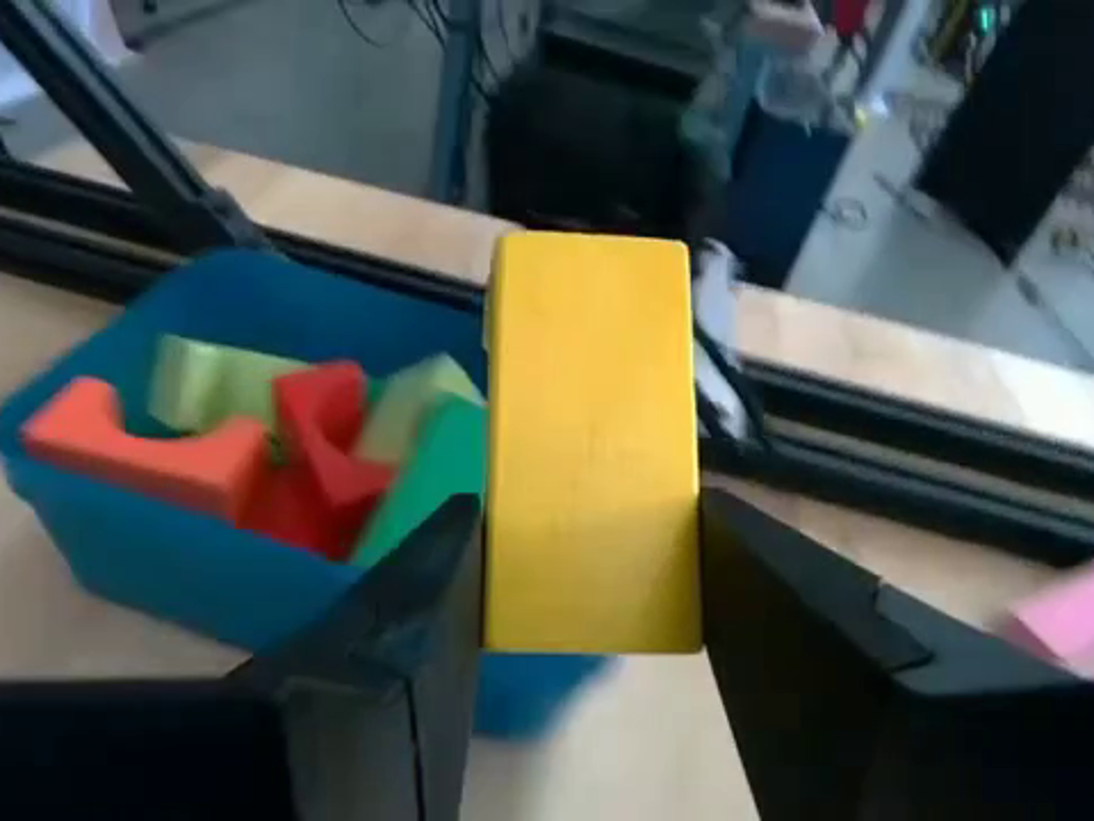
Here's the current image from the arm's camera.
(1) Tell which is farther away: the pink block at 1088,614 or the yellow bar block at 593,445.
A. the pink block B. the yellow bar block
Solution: A
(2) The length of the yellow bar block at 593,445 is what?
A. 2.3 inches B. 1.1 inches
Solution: A
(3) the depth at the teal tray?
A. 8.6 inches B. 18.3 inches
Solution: A
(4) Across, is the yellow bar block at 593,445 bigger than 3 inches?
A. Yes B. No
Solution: B
